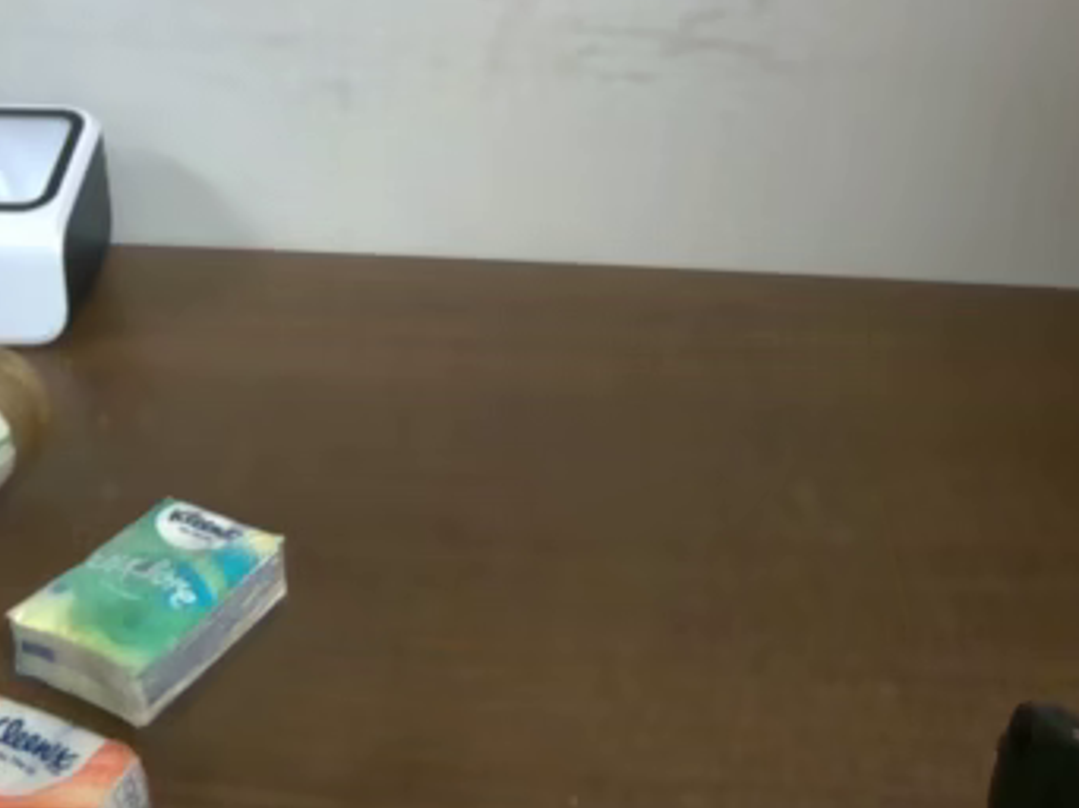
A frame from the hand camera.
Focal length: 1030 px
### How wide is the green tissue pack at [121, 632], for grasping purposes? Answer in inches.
2.9 in

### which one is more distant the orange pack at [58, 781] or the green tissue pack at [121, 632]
the green tissue pack

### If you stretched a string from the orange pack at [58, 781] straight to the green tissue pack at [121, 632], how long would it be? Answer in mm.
50 mm

